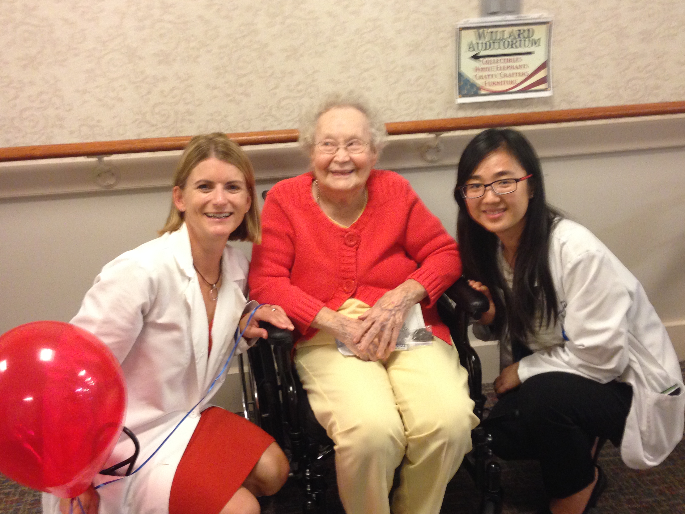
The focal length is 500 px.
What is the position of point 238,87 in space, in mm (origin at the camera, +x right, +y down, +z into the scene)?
(-365, -594, 1747)

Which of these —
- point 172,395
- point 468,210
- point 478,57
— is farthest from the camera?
point 478,57

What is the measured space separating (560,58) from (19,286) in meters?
2.19

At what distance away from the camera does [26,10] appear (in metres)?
1.61

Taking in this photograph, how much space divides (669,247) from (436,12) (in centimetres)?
145

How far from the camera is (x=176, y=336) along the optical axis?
1.25m

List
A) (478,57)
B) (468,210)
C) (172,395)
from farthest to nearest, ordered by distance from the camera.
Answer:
1. (478,57)
2. (468,210)
3. (172,395)

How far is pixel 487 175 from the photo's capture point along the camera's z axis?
1374mm

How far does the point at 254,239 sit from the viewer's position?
1.42 m

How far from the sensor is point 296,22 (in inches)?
68.0

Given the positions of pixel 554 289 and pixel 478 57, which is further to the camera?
pixel 478 57

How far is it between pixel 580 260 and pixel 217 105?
1.27 metres

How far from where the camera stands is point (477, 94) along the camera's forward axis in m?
1.87

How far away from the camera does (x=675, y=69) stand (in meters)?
1.96

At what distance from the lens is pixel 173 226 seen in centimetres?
135

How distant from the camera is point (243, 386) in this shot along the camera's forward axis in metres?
1.57

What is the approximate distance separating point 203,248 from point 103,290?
0.94 ft

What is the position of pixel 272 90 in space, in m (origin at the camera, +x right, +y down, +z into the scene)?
(-0.25, -0.59, 1.77)

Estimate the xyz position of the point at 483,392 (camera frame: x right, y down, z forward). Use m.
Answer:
(0.61, 0.58, 2.14)

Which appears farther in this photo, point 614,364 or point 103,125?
point 103,125

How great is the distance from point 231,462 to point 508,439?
0.77m

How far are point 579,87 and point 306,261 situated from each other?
128 centimetres
